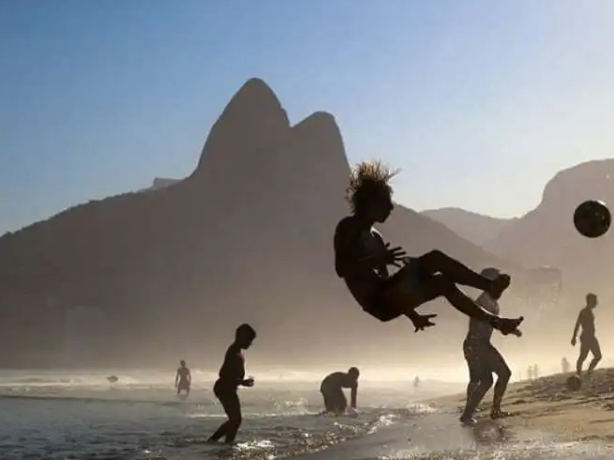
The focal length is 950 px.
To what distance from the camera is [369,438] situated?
52.9 ft

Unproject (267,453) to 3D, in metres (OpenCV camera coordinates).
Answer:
(-0.56, 3.22, 13.80)

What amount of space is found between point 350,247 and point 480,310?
40.9 inches

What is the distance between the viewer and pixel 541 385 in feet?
90.2

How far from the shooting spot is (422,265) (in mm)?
6624

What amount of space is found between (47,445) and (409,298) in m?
12.1

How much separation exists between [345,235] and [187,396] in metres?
38.3

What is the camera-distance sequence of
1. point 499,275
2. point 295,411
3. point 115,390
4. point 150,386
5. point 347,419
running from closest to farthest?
point 499,275 → point 347,419 → point 295,411 → point 115,390 → point 150,386

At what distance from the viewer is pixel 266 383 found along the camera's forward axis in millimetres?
72428

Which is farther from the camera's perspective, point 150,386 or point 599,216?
point 150,386

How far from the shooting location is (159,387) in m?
65.2

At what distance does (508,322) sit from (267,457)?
23.8 feet

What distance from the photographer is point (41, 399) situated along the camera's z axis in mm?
41318

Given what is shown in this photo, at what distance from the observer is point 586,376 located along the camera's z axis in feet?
85.4

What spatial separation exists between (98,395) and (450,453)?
1569 inches

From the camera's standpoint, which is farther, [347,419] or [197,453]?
[347,419]

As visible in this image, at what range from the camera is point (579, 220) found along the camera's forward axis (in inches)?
352

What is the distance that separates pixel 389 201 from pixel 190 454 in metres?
8.21

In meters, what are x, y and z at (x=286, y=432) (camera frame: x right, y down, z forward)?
(-0.39, 3.86, 18.25)

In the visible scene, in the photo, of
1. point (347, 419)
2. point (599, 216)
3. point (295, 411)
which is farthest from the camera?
point (295, 411)

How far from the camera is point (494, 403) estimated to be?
16.5 m

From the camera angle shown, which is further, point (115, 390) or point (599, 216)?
point (115, 390)

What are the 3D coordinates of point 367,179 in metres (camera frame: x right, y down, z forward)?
(0.46, -0.38, 7.27)
